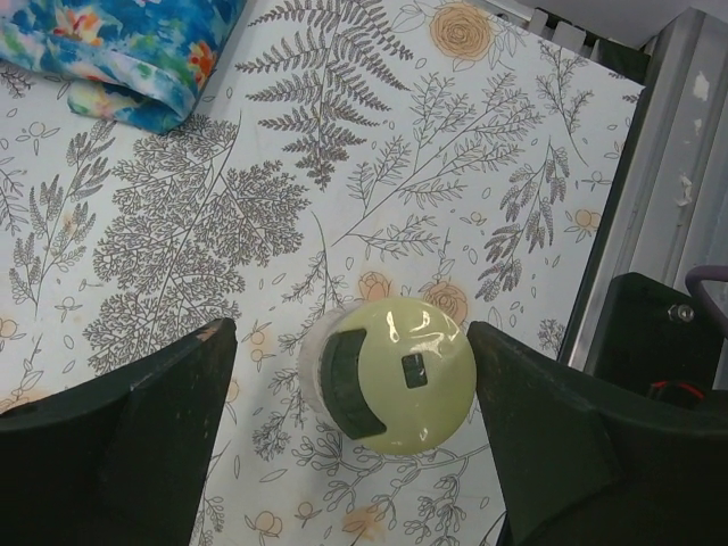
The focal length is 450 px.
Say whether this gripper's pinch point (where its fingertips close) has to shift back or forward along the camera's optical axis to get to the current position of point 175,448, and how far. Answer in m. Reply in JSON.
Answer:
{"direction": "back", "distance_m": 0.046}

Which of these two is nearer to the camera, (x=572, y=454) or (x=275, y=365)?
(x=572, y=454)

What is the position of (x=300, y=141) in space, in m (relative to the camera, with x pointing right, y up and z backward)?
(-0.031, 0.077, -0.253)

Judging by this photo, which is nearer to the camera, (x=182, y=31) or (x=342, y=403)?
(x=342, y=403)

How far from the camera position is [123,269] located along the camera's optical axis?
0.755 ft

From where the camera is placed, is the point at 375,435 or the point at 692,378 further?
the point at 692,378

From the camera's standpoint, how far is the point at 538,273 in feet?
0.841

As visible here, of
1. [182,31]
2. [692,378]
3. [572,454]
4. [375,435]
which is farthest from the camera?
[692,378]

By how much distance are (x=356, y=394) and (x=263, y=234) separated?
0.444ft

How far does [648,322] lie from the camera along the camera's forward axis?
252 millimetres

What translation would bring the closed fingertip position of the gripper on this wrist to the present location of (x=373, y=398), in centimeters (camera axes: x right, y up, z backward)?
(0.7, -1.7, 2.1)

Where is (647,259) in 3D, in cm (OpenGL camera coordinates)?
(17.6, 1.0, -26.6)

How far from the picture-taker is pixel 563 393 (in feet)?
0.281

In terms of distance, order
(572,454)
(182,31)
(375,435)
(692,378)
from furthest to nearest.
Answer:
(692,378)
(182,31)
(375,435)
(572,454)

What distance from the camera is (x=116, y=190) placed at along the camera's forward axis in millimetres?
236

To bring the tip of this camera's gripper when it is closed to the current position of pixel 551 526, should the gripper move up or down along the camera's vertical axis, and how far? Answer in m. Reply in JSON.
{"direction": "down", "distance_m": 0.032}

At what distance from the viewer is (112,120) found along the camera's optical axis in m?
0.242

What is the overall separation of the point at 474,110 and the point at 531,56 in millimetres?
57

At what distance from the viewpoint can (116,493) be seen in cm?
7.9

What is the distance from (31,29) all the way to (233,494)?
0.257m

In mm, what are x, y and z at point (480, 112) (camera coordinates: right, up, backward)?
(76, 100, -270)

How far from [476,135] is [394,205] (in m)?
0.068

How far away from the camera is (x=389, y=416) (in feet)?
0.421

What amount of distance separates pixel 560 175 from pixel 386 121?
0.110 metres

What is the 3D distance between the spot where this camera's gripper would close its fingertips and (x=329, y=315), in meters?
0.070

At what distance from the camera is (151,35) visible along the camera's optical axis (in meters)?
0.214

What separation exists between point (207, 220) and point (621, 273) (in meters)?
0.240
